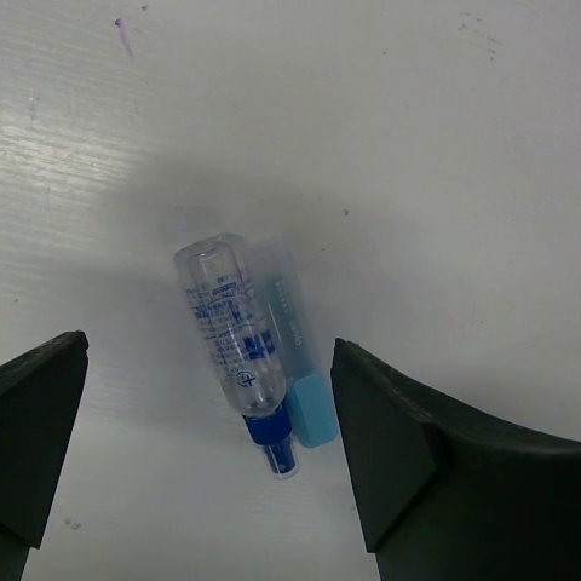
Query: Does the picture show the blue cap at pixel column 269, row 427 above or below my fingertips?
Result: below
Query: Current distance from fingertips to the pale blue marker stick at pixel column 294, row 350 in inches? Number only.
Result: 4.1
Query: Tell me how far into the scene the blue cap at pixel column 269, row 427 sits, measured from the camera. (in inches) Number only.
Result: 9.4
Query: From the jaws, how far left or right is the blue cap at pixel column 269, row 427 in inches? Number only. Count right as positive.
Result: 1.1
